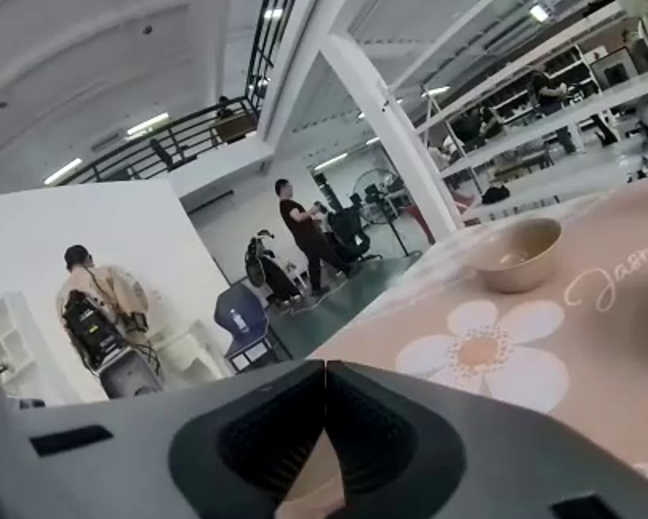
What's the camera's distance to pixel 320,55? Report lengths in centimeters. 197
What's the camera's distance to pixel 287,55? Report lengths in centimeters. 211
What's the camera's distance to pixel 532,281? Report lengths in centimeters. 21
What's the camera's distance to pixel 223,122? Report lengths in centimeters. 388
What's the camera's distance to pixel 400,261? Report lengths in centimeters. 299
